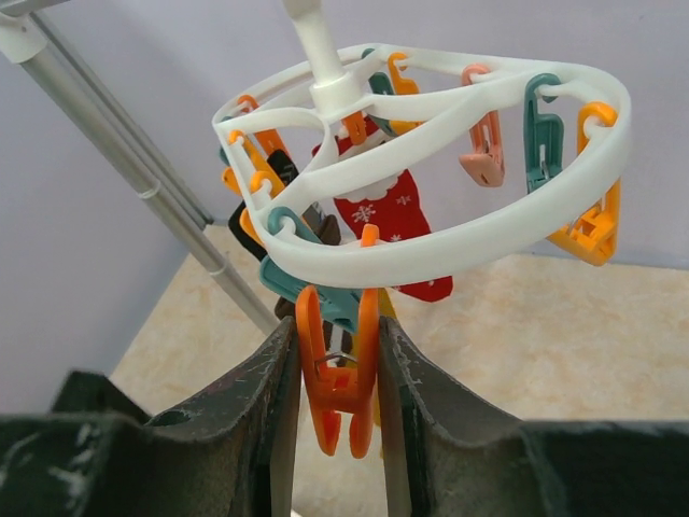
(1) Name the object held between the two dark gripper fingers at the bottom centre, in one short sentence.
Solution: It is an orange plastic clothes peg.
(2) Need the closer of the spot at column 589, row 56 and the orange clip at pixel column 337, row 395 to the camera.
Solution: the orange clip at pixel column 337, row 395
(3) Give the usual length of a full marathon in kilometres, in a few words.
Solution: About 42.2 kilometres
(4) In this photo, does the spot at column 329, row 67 lie less than 0.5 metres from the point the shot was taken from? Yes or no?
Solution: yes
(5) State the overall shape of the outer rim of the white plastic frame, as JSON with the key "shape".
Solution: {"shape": "oval"}
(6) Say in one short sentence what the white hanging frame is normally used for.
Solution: It is used for hanging up small pieces of laundry to dry.
